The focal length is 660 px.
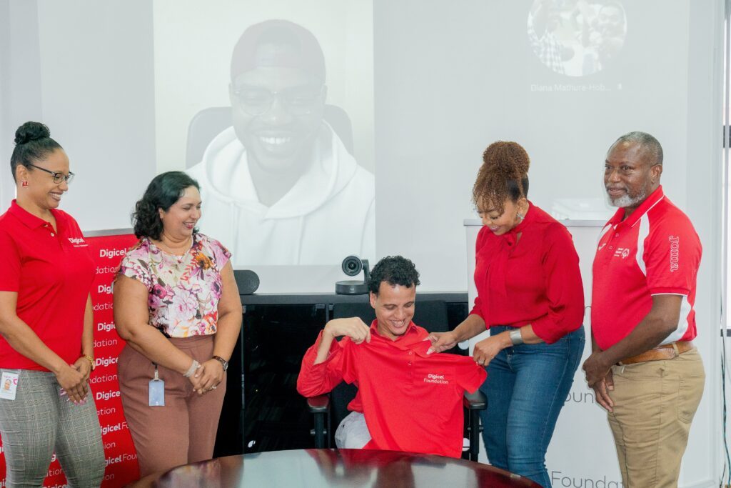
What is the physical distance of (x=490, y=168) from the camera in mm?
2566

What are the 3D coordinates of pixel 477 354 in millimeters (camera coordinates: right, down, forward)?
(416, 409, 2455)

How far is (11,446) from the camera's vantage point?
218 cm

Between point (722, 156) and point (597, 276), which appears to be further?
point (722, 156)

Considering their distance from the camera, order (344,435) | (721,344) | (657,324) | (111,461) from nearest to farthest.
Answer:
(657,324) → (344,435) → (111,461) → (721,344)

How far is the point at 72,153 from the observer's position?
145 inches

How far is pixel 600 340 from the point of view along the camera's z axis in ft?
7.65

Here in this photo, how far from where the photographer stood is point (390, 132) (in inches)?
141

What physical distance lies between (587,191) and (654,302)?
4.90 ft

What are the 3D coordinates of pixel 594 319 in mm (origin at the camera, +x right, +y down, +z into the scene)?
(814, 269, 2361)

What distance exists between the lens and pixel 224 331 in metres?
2.56

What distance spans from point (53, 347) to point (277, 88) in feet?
6.19

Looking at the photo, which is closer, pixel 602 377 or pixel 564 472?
pixel 602 377

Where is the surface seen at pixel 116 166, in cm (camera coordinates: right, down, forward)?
(-138, -43, 369)

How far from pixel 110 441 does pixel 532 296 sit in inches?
77.7

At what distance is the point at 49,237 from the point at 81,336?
0.39 m

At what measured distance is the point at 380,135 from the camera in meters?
3.59

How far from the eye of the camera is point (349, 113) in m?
3.60

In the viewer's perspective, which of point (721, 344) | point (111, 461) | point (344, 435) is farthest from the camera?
point (721, 344)

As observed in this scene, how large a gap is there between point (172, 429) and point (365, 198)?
168 cm

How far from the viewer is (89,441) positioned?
7.62ft

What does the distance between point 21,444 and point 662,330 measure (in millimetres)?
2090

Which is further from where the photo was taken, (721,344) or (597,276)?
(721,344)
